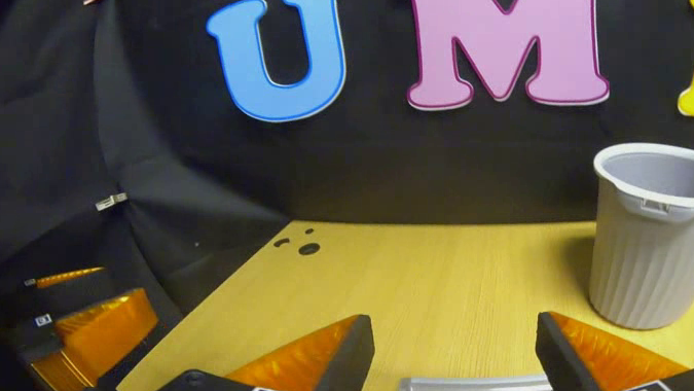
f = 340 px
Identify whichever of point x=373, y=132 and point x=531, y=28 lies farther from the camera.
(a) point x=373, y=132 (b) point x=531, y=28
a
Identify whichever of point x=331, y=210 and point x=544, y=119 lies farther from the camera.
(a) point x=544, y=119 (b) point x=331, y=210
b
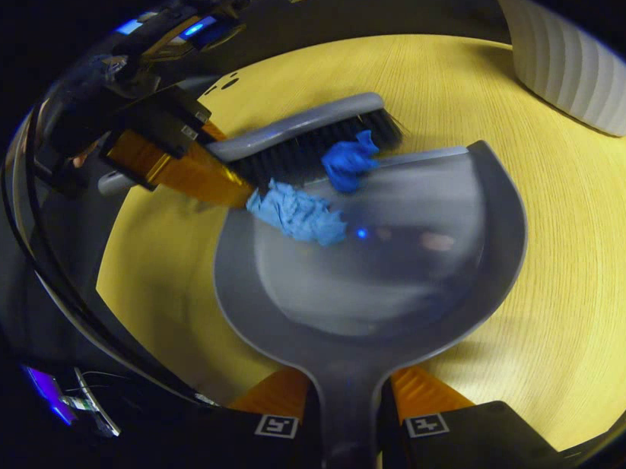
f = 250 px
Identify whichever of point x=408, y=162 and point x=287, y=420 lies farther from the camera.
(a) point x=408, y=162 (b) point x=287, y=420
a
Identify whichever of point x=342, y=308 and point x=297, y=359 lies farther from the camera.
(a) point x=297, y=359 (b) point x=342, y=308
b
